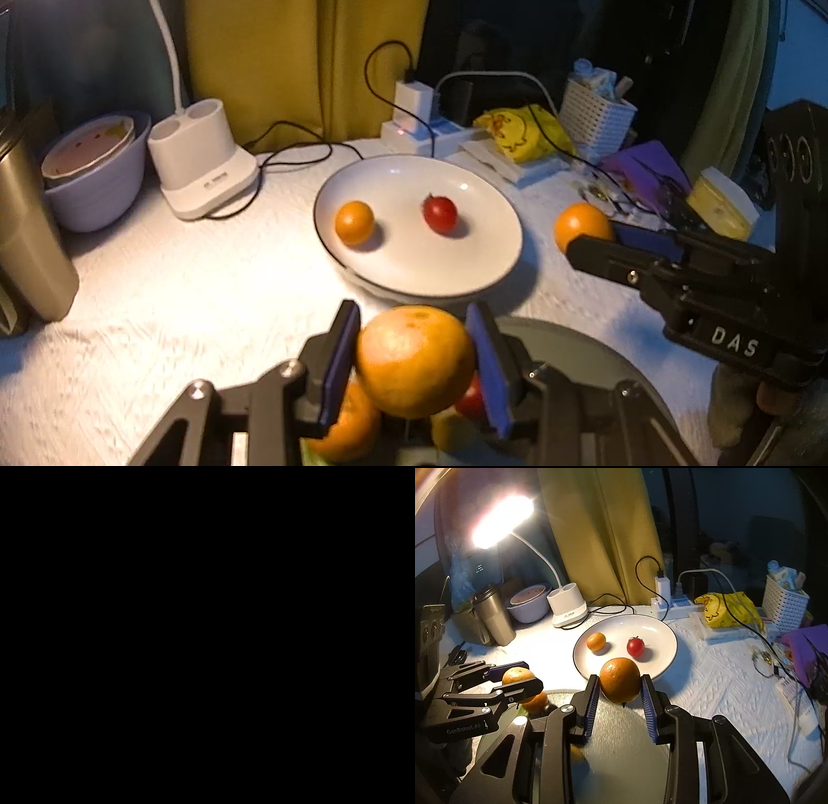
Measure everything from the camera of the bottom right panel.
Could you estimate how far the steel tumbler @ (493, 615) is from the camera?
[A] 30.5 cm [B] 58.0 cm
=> A
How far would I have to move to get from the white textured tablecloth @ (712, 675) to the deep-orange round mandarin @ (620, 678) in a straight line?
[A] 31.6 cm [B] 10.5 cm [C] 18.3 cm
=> C
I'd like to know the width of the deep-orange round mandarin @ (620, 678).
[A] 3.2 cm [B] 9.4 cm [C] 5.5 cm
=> A
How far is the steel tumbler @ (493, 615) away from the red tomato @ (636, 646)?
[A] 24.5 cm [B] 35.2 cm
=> B
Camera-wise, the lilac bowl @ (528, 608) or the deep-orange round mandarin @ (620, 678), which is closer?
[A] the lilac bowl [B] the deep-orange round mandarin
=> B
